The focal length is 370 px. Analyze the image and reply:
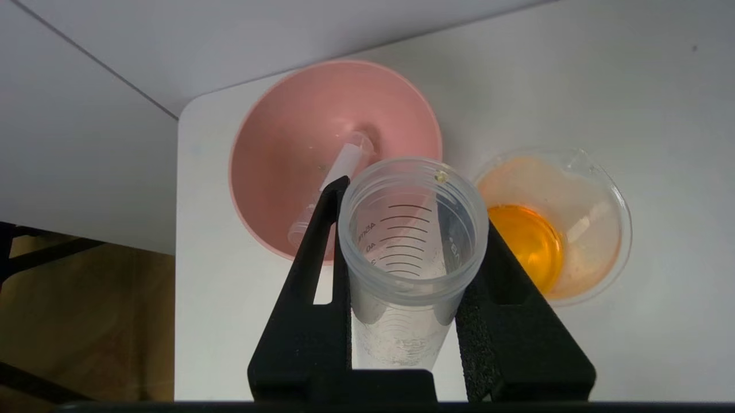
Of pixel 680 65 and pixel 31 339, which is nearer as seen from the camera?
pixel 680 65

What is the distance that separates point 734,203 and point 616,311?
115 mm

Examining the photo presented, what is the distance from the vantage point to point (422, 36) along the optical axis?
35.5 centimetres

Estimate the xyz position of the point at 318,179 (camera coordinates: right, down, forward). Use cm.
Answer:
(-4.0, -2.1, 32.4)

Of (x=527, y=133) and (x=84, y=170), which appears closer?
(x=527, y=133)

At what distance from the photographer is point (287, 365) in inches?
2.60

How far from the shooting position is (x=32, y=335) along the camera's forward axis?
45.90 inches

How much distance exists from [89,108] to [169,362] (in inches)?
36.26

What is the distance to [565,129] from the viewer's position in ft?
0.995

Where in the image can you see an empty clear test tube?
(411, 252)

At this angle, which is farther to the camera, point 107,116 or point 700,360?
point 107,116

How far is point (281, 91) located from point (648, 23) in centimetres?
31.3

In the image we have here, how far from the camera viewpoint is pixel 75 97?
13.43 inches

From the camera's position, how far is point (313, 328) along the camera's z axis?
7.3 cm

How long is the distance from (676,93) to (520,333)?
0.330 meters

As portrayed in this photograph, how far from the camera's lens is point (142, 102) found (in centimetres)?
36.8

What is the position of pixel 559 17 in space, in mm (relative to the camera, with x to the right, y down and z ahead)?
(176, -168, 330)

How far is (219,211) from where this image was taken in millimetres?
352
